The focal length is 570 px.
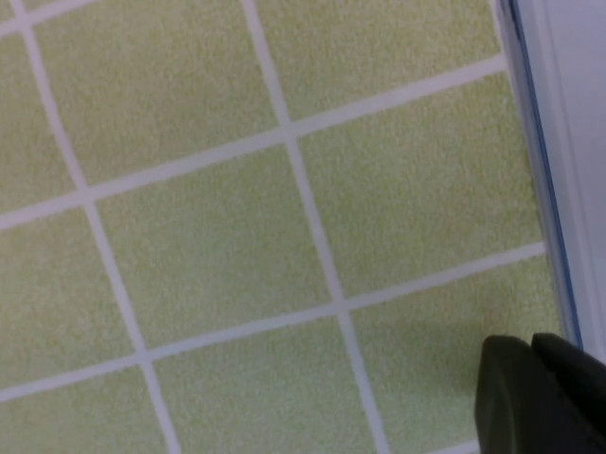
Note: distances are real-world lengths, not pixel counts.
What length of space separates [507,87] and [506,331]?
6.1cm

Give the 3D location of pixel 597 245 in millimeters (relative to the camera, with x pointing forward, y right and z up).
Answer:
(140, 73, -3)

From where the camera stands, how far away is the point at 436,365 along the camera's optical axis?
149 mm

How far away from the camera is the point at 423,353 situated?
0.149m

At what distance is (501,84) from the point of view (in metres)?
0.139

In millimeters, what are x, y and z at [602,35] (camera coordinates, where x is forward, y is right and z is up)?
(132, 69, 46)

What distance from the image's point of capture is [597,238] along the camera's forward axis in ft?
0.460

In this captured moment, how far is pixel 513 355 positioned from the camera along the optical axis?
0.100m

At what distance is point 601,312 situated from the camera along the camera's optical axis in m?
0.144

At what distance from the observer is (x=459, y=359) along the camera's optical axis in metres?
0.149

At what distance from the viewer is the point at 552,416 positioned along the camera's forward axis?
0.081 meters

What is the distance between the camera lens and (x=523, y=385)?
0.090 m

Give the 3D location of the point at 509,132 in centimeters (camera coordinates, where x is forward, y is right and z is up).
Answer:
(14.1, 5.1, 2.5)
